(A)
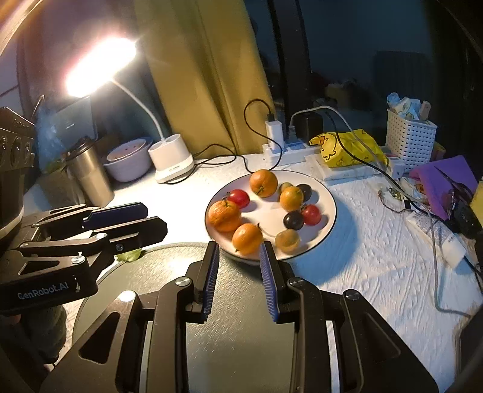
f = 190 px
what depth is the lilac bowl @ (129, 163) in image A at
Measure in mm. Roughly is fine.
That's 389 millimetres.
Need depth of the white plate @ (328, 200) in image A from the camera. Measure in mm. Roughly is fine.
Looks like 237 millimetres.
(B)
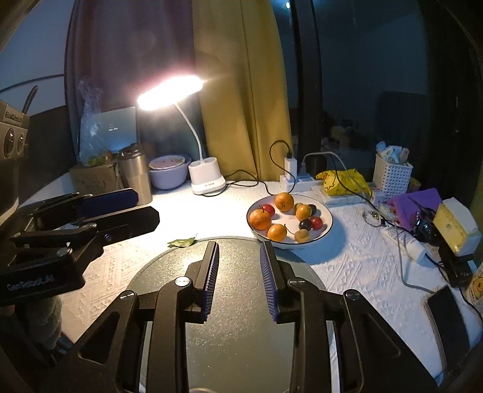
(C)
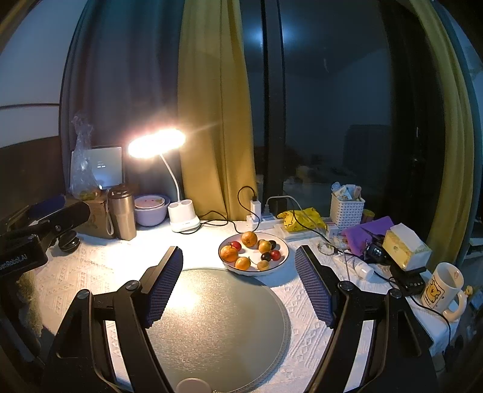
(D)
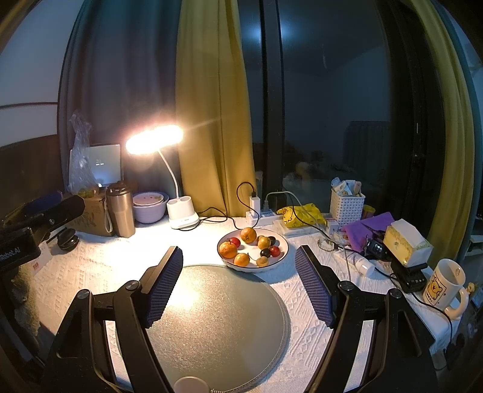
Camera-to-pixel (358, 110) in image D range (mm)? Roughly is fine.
Its depth is about 630 millimetres.
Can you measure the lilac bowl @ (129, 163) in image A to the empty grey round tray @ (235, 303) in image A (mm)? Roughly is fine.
Around 392 millimetres, point to point.
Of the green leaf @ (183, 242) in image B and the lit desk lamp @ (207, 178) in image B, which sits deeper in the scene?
It's the lit desk lamp.
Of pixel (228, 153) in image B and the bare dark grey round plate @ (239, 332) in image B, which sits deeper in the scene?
Pixel (228, 153) in image B is farther.
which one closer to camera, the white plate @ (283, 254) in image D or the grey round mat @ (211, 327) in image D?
The grey round mat is nearer the lens.
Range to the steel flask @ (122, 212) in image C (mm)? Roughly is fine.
It's roughly 476 millimetres from the lens.
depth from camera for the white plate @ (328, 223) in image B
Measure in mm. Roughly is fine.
Maybe 345 millimetres.
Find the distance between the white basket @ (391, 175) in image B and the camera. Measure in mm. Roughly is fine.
371 millimetres, roughly.
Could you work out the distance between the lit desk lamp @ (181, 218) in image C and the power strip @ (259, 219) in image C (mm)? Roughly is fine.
Estimated: 273 millimetres.
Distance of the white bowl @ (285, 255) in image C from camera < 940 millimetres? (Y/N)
Y
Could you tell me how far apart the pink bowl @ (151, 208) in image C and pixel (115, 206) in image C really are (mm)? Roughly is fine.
Best guess: 132 millimetres.
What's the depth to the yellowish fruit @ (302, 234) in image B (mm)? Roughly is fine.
Maybe 316 millimetres.
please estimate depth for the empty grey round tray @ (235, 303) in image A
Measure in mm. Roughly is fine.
Estimated at 172 millimetres.
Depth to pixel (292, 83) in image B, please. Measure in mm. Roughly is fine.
Estimated at 478 millimetres.
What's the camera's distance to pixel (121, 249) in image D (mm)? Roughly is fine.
Depth: 445 millimetres.
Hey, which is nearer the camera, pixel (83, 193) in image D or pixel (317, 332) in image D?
Pixel (317, 332) in image D, I think.
